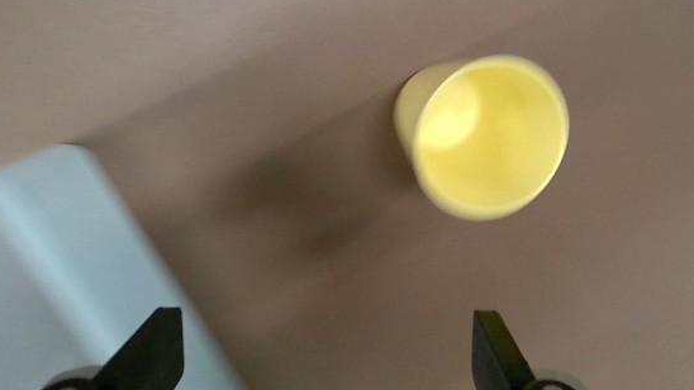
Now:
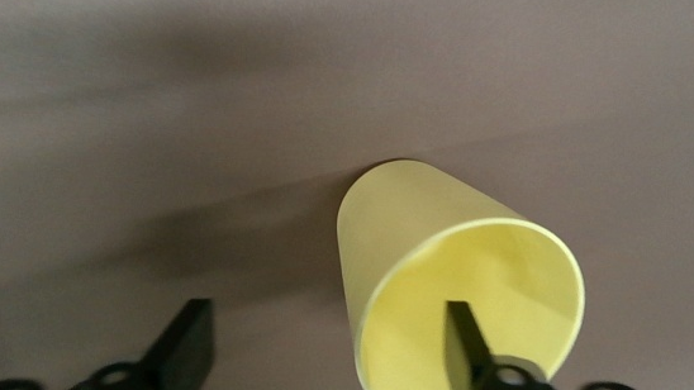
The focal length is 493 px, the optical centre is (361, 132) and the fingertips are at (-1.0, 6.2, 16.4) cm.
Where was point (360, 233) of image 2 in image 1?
[407, 107]
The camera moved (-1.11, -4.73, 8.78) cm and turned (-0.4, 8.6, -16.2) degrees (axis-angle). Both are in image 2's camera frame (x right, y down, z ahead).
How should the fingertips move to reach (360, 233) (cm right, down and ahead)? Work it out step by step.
In image 1: (407, 107)
Lens distortion: small
Without the rotation = (407, 107) rotated by (0.4, -8.6, 16.2) degrees = (339, 107)
Shift in y = 107 - 233 = -126 px
Pixels from centre = 107 - 132 = -25 px
Depth = (focal length * move down - pixels from centre * move ahead) / shift = (493 * (-4.73) - (-25) * 8.78) / (-126) = (-2331.89 - (-219.5)) / (-126) = -2112.39 / (-126) = 16.8 cm
Right of the camera = (x - centre x) * depth / focal length = (360 - 361) * 16.8 / 493 = 0.0 cm
Down from the camera = (y - centre y) * depth / focal length = (233 - 132) * 16.8 / 493 = 3.4 cm
From the fingertips = (right, down, depth) - fingertips = (0.0, 3.4, 16.8) - (-1.0, 6.2, 16.4) = (1.0, -2.8, 0.4) cm
Would the fingertips close on that exact spot? no
